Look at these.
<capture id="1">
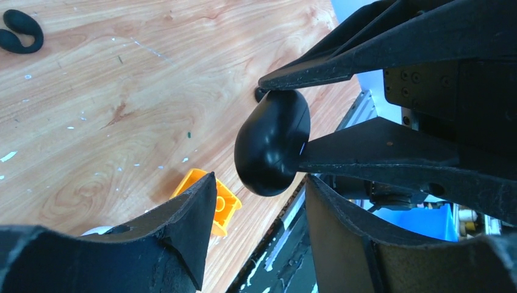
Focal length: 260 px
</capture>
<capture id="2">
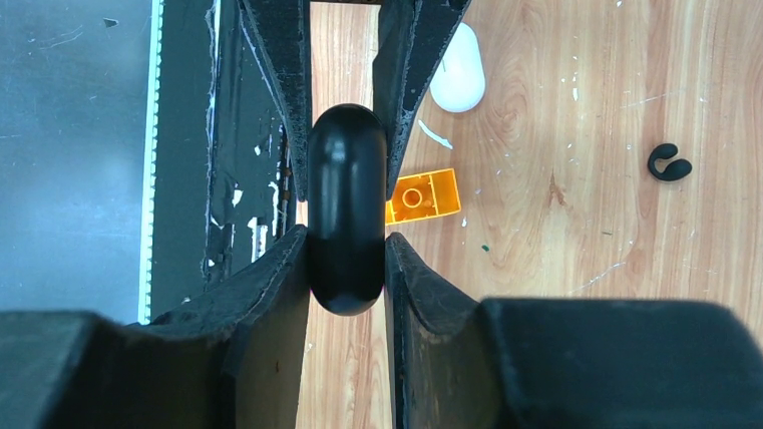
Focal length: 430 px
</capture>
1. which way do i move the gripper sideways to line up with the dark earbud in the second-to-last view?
Left
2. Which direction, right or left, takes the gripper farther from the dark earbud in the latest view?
Left
